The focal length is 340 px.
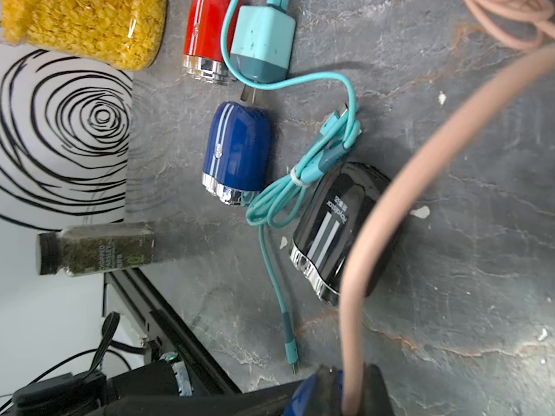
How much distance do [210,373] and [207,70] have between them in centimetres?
25.7

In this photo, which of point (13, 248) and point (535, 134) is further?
point (13, 248)

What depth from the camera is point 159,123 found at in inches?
17.41

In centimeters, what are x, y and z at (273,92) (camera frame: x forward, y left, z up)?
(26.2, 0.1, 8.2)

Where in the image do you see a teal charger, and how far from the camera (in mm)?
[261, 44], 228 mm

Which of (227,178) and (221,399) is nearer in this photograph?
(221,399)

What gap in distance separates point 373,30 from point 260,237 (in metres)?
0.159

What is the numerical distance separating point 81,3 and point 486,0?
15.27 inches

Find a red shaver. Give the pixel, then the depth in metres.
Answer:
[206,28], 0.276 metres

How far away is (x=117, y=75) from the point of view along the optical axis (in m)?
0.570

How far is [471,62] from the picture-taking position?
0.140 meters

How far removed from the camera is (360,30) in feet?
0.628

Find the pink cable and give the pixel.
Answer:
[350, 334]

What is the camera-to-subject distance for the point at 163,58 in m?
0.429

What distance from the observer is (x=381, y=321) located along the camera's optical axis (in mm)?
190

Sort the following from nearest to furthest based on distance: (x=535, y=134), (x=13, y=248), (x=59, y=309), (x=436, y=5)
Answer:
(x=535, y=134) → (x=436, y=5) → (x=13, y=248) → (x=59, y=309)

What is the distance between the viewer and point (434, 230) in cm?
16.0

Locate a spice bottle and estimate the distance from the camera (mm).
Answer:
(97, 250), 429 mm

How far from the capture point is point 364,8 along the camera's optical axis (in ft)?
0.620

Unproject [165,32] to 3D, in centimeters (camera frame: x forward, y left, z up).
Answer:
(42.0, 12.3, 18.9)

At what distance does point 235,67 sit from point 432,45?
14.4 centimetres
